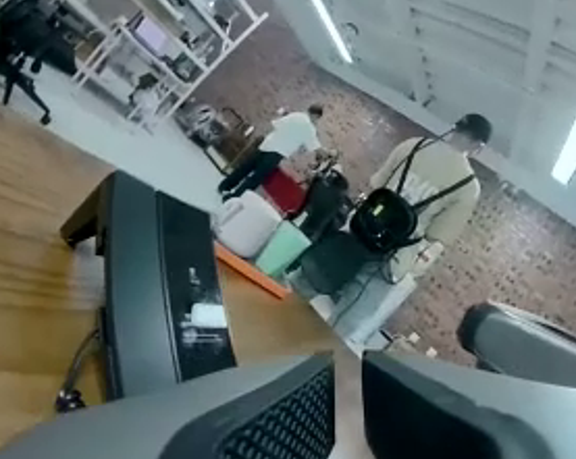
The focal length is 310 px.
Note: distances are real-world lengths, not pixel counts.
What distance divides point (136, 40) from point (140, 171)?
4.178 ft

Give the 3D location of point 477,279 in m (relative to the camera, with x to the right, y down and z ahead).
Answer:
(1.944, 0.582, 2.907)

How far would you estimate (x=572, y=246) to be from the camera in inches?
98.98

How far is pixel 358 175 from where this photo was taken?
3871 millimetres

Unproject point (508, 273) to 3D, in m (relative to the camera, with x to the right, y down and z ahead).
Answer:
(2.269, 0.533, 2.787)

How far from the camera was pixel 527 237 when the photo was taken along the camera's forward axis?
2.75m

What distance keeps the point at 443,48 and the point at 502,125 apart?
1.03 metres

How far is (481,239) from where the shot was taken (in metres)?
2.95

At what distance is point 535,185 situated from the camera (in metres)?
2.73

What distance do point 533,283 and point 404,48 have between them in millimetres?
2919

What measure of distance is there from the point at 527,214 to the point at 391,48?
2.44 metres

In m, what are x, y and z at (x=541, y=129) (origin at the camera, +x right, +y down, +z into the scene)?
(2.266, -0.860, 2.140)

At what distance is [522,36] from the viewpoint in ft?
5.19

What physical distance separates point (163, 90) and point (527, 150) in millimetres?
3993

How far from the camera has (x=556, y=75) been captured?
5.210ft

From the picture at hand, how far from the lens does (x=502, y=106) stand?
7.828 feet

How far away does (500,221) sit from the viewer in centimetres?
289.9
